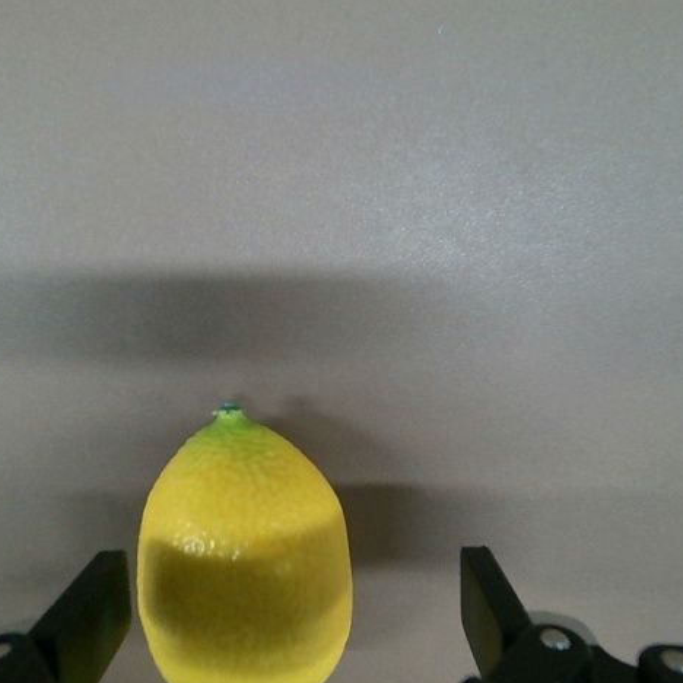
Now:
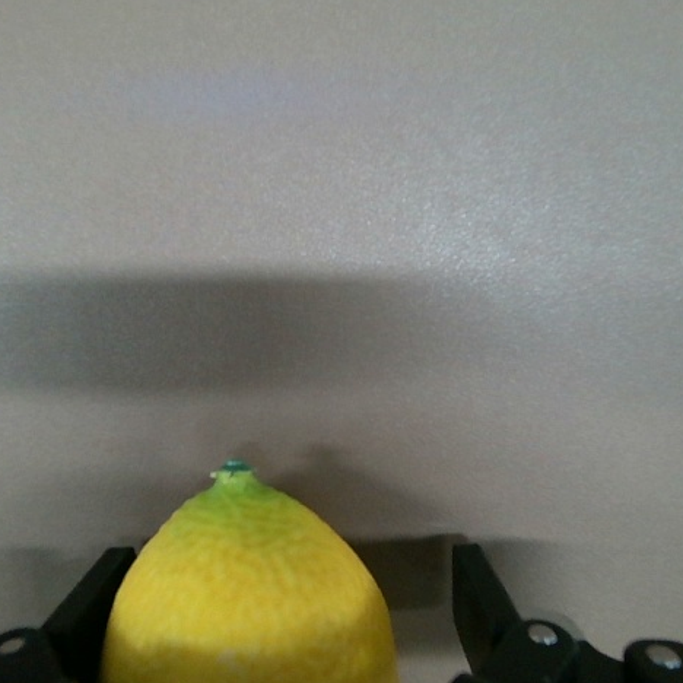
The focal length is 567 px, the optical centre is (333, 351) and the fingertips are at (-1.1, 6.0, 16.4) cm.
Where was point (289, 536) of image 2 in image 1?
[264, 454]
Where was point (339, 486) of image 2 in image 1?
[317, 432]
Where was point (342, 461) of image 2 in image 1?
[320, 411]
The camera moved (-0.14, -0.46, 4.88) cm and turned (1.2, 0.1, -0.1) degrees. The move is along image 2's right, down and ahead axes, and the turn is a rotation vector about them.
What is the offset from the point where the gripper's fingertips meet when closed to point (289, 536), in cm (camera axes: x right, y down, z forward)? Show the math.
Match in image 1: (264, 454)
Lens distortion: small
Corrected for the turn = (264, 454) rotated by (-1.2, -0.1, 0.1) degrees = (263, 466)
Disparity in y = 466 - 536 = -70 px
Pixels from centre = 466 - 351 = 115 px
Depth = (focal length * move down - pixels from centre * move ahead) / disparity = (567 * (-0.46) - 115 * 4.88) / (-70) = (-260.82 - 561.2) / (-70) = -822.02 / (-70) = 11.7 cm
Right of the camera = (x - centre x) * depth / focal length = (289 - 333) * 11.7 / 567 = -0.9 cm
Down from the camera = (y - centre y) * depth / focal length = (536 - 351) * 11.7 / 567 = 3.8 cm
From the fingertips = (right, down, depth) - fingertips = (-0.9, 3.8, 11.7) - (-1.1, 6.0, 16.4) = (0.2, -2.2, -4.7) cm
Is that point where the fingertips would close? no
